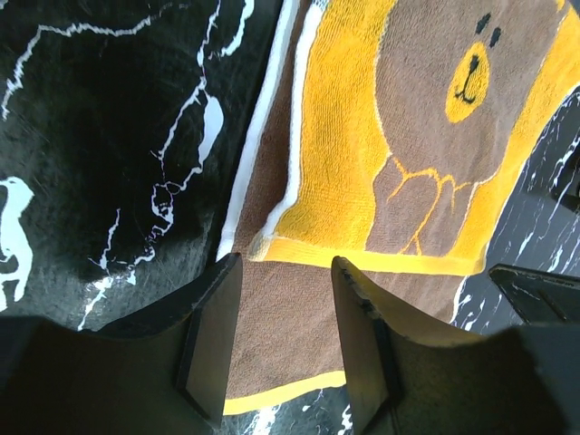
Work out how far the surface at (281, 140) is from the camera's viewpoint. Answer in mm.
around 161 millimeters
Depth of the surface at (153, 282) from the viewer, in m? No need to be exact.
around 0.15 meters
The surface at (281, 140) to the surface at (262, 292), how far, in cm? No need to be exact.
around 8 centimeters
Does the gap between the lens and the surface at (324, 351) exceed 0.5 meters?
no
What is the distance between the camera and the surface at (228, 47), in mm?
around 135 millimeters
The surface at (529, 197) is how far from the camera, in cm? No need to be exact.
around 34 centimeters
